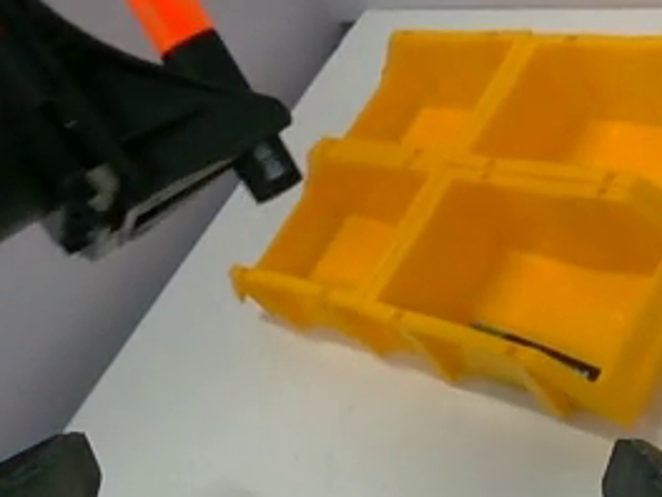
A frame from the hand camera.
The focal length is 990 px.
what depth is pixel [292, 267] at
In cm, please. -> Its depth is about 78.6 centimetres.
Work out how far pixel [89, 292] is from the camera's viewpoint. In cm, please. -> Pixel [89, 292] sits about 90.9 centimetres away.
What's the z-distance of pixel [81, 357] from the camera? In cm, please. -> Pixel [81, 357] sits about 91.1 centimetres away.
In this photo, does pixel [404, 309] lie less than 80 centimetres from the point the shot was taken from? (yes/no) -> Yes
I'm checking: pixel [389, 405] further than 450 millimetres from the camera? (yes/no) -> Yes
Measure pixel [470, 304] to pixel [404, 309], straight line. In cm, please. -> They're about 6.0 centimetres apart.
